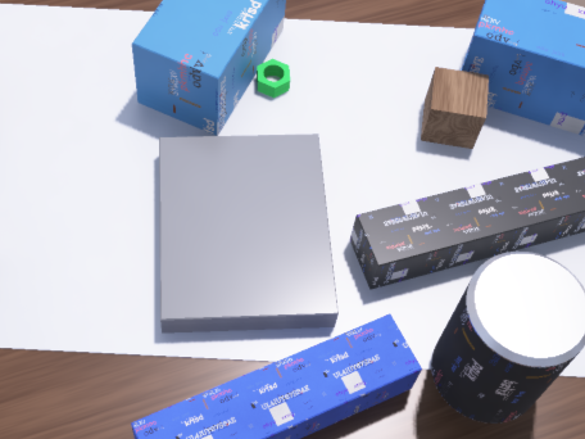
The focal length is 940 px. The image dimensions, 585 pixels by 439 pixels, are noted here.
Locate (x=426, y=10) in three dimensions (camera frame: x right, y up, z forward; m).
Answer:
(0.114, 0.178, 0.813)

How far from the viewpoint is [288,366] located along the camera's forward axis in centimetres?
60.1

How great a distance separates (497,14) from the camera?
715 millimetres

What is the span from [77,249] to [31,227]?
0.128ft

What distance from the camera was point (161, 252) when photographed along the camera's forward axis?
651mm

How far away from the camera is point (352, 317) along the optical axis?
2.174 feet

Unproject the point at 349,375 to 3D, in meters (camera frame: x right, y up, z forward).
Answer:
(0.036, -0.099, 0.601)

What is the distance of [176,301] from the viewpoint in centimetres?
63.3

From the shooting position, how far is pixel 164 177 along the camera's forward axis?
68.1 centimetres

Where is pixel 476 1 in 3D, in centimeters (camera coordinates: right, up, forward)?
(15.9, 18.8, 82.3)

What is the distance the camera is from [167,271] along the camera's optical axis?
0.64 m

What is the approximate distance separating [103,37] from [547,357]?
0.44m

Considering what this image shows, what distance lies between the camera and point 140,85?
28.30 inches

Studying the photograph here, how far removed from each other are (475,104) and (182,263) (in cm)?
25.0

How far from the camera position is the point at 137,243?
679 millimetres
